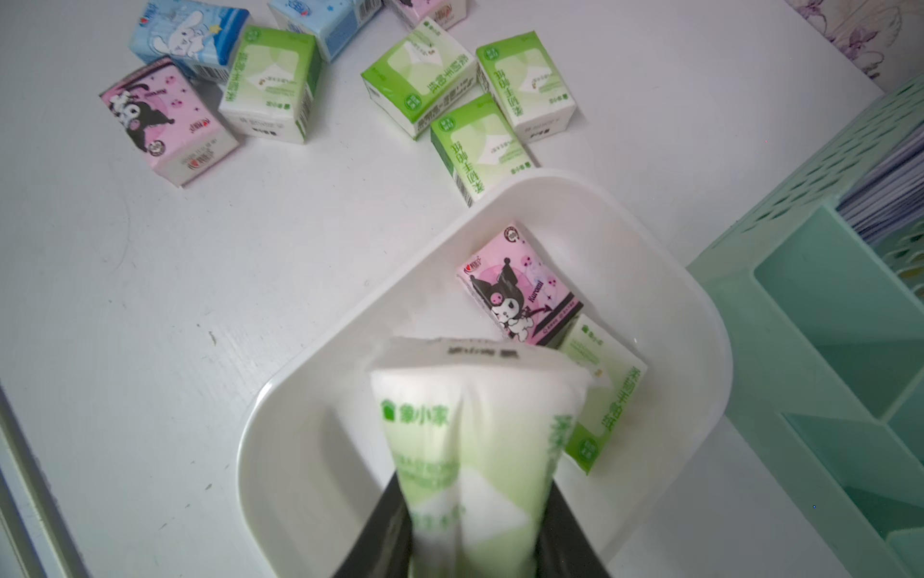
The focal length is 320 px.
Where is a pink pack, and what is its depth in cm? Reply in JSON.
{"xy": [505, 273], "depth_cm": 20.8}
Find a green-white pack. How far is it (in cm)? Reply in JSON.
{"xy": [518, 73], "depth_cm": 25.1}
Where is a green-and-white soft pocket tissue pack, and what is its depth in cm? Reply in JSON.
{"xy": [479, 404], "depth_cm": 6.7}
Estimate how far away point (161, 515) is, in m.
0.197
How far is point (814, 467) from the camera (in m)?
0.190
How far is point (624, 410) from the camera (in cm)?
19.5
